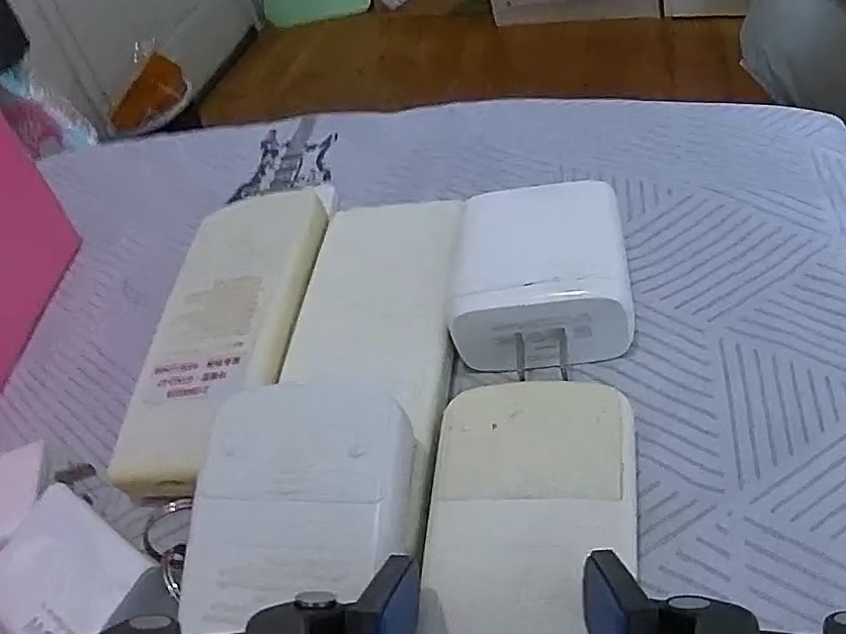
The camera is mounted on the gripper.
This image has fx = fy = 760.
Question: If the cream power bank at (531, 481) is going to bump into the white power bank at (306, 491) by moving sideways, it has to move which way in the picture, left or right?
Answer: left

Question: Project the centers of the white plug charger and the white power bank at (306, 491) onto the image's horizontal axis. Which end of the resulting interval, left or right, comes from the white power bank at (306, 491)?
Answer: left

